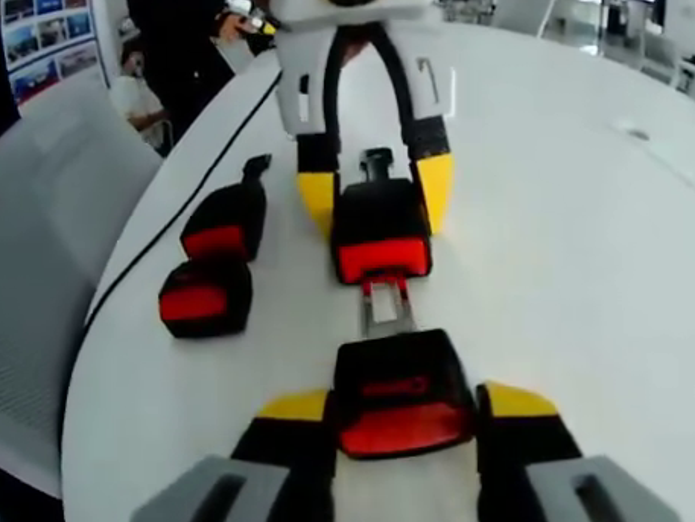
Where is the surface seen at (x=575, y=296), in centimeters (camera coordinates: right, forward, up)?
(11.9, 13.8, -2.0)

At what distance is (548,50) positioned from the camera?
0.634 meters

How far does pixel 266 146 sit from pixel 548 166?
0.288 m

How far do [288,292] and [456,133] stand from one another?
22.9 cm

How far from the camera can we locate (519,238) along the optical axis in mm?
175

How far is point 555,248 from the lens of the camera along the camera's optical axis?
0.163 m

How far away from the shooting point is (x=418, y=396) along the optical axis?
99mm

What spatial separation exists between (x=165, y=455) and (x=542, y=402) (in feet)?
0.544

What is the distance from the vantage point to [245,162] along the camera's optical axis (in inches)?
12.63

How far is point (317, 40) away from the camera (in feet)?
0.448

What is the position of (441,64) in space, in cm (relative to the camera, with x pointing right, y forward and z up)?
(4.5, 13.8, 10.1)

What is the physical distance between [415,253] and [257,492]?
0.127 m

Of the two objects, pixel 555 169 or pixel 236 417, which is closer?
pixel 236 417

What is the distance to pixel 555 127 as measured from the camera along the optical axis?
27.8 cm

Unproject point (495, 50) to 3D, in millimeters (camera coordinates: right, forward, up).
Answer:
(352, 619, 532)

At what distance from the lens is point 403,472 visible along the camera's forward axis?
103 millimetres

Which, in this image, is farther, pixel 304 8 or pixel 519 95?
pixel 519 95

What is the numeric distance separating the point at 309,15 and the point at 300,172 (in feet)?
0.276

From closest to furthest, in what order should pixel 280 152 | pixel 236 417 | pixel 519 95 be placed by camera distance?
pixel 236 417
pixel 280 152
pixel 519 95

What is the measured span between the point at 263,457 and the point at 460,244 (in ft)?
0.512

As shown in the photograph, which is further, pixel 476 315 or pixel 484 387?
pixel 476 315

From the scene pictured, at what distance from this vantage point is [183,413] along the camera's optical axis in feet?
0.446

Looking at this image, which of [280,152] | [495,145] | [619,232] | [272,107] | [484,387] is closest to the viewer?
[484,387]
